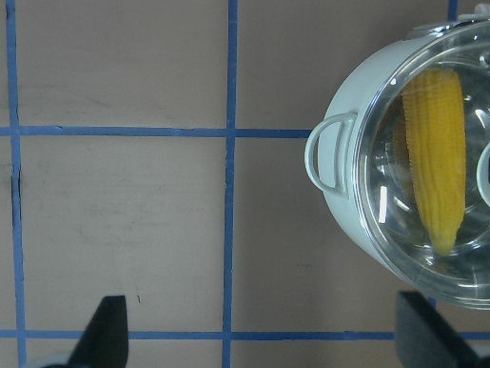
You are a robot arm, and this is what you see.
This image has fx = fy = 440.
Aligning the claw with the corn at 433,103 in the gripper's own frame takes 18 cm right and 7 cm up.
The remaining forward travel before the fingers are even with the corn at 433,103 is 24 cm.
